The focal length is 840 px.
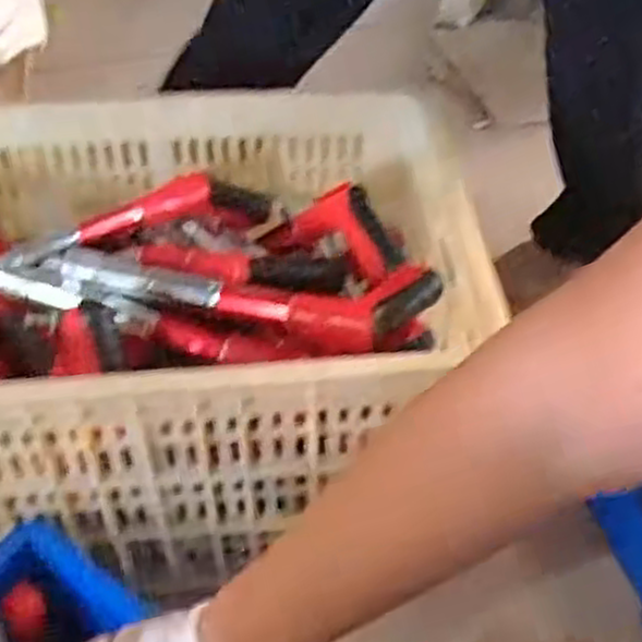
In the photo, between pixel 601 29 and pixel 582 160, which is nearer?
pixel 601 29

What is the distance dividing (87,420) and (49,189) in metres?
0.367

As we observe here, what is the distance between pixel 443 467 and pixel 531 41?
4.477ft

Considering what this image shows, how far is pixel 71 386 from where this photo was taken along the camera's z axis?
546mm

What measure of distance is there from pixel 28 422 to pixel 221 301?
0.189 metres

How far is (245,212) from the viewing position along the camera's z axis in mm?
837

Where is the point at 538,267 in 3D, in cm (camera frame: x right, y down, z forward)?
(26.6, -6.4, 103.5)

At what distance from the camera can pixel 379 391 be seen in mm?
573

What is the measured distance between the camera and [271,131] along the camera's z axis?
0.825m

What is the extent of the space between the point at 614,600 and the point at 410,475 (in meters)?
0.609

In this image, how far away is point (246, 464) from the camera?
62.6cm

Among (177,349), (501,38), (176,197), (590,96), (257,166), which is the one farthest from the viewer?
(501,38)

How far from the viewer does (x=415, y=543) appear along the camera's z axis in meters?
0.393

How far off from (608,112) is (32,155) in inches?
24.63

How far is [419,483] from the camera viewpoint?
386 mm

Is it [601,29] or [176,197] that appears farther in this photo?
[601,29]

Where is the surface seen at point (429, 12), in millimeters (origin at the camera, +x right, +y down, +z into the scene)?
(196, -553, 1547)

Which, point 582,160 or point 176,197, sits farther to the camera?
point 582,160

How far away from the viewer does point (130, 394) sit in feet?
1.794

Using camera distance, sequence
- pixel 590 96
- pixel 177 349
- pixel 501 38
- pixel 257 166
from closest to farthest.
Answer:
pixel 177 349
pixel 257 166
pixel 590 96
pixel 501 38

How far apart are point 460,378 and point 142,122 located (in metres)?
0.528

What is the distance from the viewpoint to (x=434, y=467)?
37.9 cm

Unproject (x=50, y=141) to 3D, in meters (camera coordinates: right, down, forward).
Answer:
(-0.255, -0.168, 0.799)
